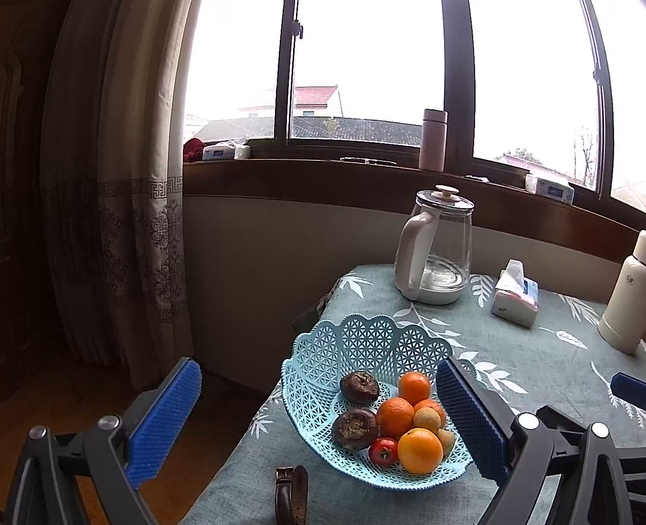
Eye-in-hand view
Question: How far is the wristwatch at pixel (291, 524) from where the picture was taken (cm)? Number only.
Answer: 15.0

Question: At what distance from the camera does the surface at (541, 303) appear (cm)? Number only.
Answer: 51.7

Question: What distance is the surface at (273, 316) from the camera at (cm)? Number only.
Answer: 92.4

Question: Who's farther from the camera here, the surface at (259, 175) or the surface at (504, 462)?
Answer: surface at (259, 175)

Question: What's the camera's distance to the surface at (397, 406) (cm)? Number only.
Answer: 24.1

Question: Report the depth value at the surface at (548, 280). Report lengths in cm. Number only.
Answer: 63.2

Question: What distance is there between the wristwatch at pixel (291, 524) and the surface at (541, 303) (cm)? Number only.
Answer: 63.6

